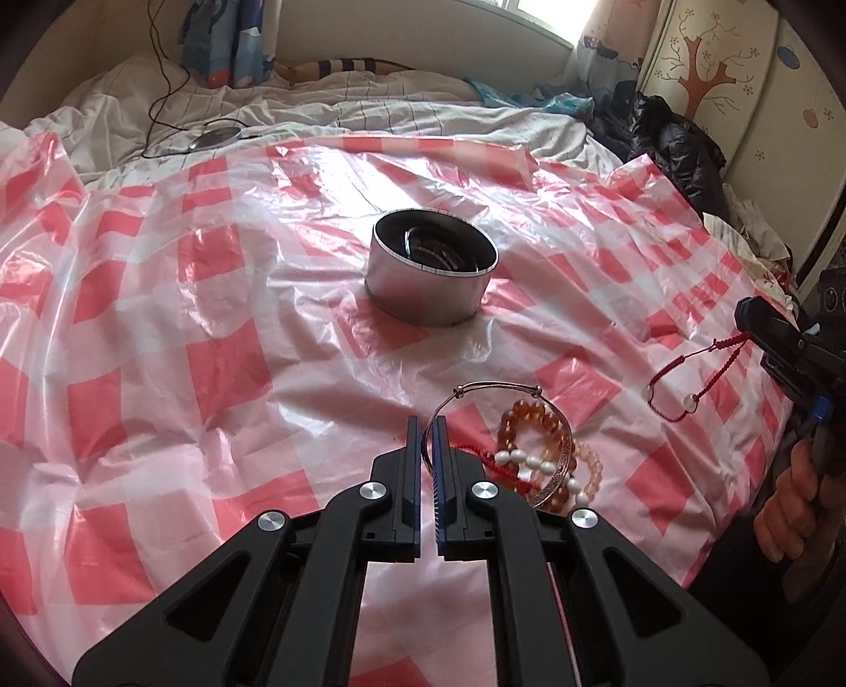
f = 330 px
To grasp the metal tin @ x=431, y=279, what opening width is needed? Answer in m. 0.089 m
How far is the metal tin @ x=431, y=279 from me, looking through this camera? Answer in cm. 21.1 cm
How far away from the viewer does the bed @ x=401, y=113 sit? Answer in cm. 58.4 cm
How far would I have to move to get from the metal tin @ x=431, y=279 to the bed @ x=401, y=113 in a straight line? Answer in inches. 23.4 in
